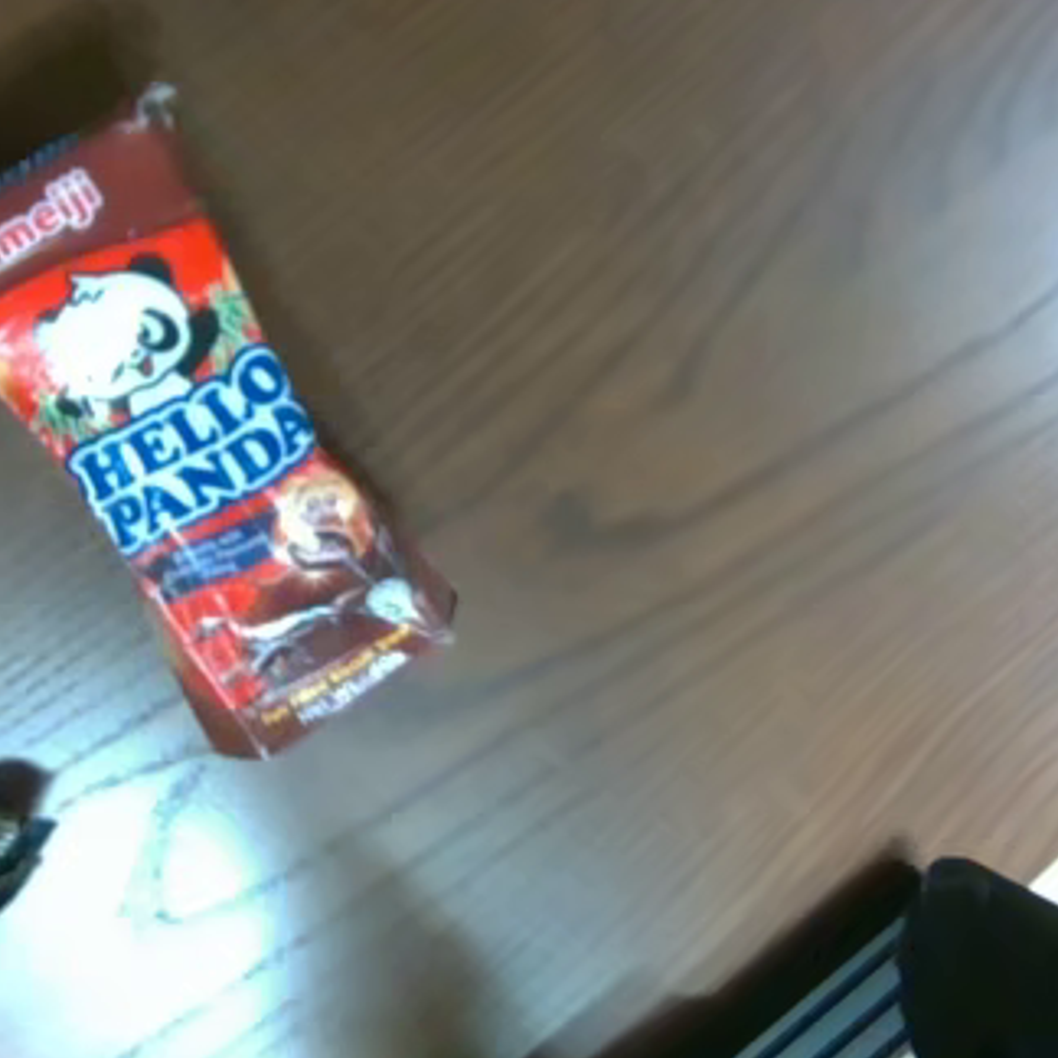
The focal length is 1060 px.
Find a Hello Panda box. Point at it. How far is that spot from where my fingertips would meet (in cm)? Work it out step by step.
Where the fingertips would meet: pixel (379, 949), depth ≈ 9.5 cm
Hello Panda box: pixel (76, 282), depth ≈ 21.6 cm
Ahead = object depth - fingertip depth = 21.6 - 9.5 = 12.1 cm
Right of the fingertips ≈ -6.2 cm
Down from the fingertips ≈ -9.1 cm
Total distance = √(ahead² + right² + down²) = √(12.1² + (-6.2)² + (-9.1)²) = 16.4 cm
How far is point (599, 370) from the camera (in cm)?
31.6
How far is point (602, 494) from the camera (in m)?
0.326
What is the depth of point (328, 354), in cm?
28.9
